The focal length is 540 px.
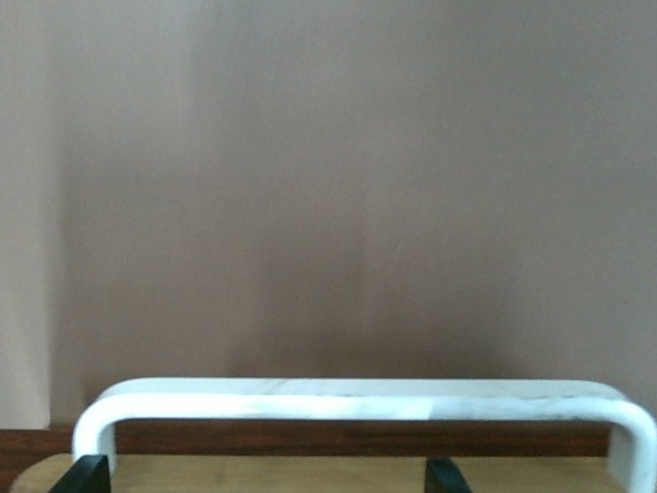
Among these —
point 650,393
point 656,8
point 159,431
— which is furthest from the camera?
point 650,393

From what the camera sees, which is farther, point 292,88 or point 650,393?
point 650,393

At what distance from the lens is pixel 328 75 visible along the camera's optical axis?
0.894 feet

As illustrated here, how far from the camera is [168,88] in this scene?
271 millimetres

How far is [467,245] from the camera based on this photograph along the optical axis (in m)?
0.294

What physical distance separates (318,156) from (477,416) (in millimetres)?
160

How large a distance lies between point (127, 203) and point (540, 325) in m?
0.239

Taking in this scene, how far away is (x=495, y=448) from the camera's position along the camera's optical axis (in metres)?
0.211

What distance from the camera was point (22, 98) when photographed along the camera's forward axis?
0.881 ft

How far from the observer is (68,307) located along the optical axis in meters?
0.293

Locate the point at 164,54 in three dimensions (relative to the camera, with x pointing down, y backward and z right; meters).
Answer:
(-0.095, -0.267, -0.082)

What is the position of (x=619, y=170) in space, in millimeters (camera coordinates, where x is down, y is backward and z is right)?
(-39, -288, 151)

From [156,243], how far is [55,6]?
12.5 centimetres

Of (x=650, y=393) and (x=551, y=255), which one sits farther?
(x=650, y=393)

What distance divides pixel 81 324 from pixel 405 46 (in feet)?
0.754

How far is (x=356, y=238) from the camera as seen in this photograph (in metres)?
0.291

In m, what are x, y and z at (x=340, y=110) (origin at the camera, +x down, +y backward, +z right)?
(-0.068, -0.276, 0.006)

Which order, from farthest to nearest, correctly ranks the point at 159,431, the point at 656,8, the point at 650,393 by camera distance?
the point at 650,393, the point at 656,8, the point at 159,431

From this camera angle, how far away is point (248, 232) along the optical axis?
28.8 centimetres

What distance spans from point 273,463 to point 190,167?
16.0 centimetres

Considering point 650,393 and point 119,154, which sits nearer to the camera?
point 119,154

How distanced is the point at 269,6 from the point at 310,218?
105 millimetres

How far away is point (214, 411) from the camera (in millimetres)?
162
